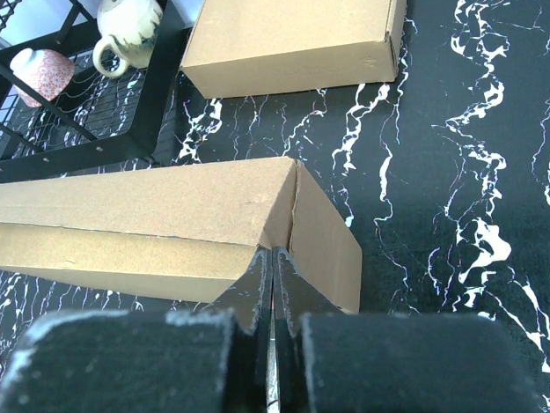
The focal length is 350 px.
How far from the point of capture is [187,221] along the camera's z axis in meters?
0.168

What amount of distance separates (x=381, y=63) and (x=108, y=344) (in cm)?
38.6

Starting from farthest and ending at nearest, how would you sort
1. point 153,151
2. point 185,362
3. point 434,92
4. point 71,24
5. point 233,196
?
point 71,24 > point 153,151 > point 434,92 > point 233,196 > point 185,362

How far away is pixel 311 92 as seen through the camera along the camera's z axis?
42.0cm

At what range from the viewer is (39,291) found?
0.481 m

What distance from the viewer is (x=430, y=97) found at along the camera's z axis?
355 millimetres

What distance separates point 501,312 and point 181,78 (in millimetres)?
501

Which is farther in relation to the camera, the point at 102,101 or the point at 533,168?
the point at 102,101

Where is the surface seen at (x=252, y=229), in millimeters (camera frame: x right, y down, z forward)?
(-10, 10, 148)

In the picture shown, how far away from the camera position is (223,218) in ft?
0.522

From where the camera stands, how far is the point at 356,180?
1.159 ft

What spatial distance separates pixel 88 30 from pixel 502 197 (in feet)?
2.244

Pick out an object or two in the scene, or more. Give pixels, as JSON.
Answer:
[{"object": "box", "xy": [140, 211]}]

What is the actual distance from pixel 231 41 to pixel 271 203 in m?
0.333

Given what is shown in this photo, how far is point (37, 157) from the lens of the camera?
47.6 cm

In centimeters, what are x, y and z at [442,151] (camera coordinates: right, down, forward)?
(16.1, -5.2, 32.9)

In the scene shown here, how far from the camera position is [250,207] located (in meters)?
0.158

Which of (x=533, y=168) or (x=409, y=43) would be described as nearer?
(x=533, y=168)
